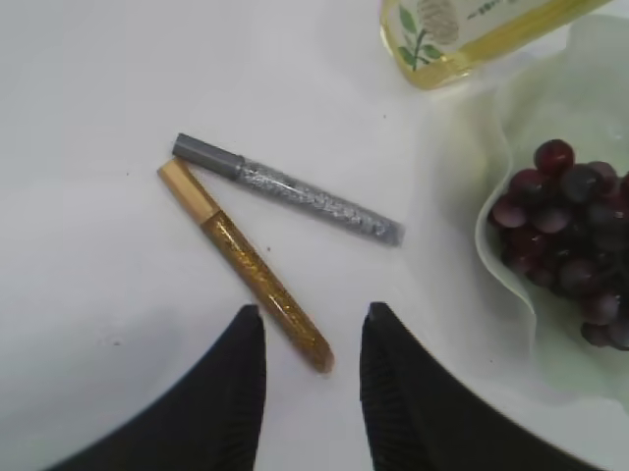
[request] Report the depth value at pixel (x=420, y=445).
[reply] ~66 mm.
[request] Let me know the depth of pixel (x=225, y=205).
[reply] ~246 mm.
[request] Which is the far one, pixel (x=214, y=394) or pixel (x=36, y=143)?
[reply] Pixel (x=36, y=143).
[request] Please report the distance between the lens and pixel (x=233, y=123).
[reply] ~250 mm.
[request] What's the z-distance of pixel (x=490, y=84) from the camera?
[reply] ~307 mm.
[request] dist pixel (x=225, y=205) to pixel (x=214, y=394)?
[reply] ~174 mm.
